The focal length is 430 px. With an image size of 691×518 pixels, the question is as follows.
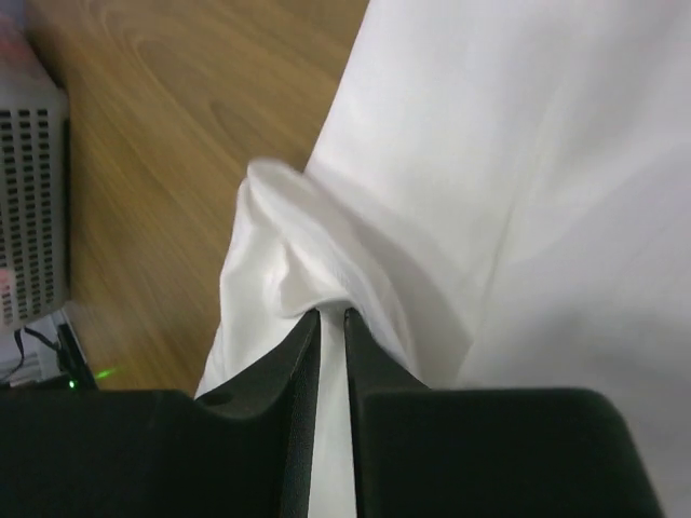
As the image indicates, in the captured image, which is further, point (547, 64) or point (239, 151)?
point (239, 151)

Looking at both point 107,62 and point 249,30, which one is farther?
point 107,62

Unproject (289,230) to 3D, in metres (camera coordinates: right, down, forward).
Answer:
(-0.021, -0.011, 0.154)

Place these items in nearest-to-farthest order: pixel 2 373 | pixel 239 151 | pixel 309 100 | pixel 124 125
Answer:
pixel 309 100 < pixel 239 151 < pixel 124 125 < pixel 2 373

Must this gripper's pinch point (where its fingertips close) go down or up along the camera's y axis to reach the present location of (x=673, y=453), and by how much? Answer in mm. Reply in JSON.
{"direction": "down", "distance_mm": 22}

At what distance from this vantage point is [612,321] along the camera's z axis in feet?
0.311

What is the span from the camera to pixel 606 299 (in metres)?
0.095

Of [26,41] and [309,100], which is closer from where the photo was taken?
[309,100]

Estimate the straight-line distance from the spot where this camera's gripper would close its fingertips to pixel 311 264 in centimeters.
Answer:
2.0

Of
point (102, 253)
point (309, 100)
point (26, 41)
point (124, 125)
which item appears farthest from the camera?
point (26, 41)

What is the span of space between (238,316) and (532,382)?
117mm

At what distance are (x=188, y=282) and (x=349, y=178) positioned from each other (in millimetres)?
151

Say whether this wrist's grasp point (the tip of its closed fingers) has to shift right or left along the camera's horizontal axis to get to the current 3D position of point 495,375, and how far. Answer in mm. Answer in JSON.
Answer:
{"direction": "right", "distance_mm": 47}

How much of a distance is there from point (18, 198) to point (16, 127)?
0.068m

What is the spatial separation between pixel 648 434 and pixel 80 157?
1.443 ft

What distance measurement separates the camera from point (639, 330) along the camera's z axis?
0.091 meters

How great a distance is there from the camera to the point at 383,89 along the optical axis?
130mm

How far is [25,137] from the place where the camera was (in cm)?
36.0

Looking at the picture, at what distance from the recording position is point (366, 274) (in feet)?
0.437

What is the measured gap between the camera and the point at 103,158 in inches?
13.07

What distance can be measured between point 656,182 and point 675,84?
1.9 cm

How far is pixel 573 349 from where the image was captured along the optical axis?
0.336 feet

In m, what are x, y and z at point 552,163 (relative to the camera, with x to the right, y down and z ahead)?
(0.048, -0.023, 0.099)

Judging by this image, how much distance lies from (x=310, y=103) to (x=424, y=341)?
0.094m

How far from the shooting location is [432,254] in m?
0.128

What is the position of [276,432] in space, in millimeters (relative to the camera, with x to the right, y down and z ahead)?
(-11, 27, 66)

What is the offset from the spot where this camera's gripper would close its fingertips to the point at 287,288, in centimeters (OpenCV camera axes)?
(-1.6, -1.0, 0.8)
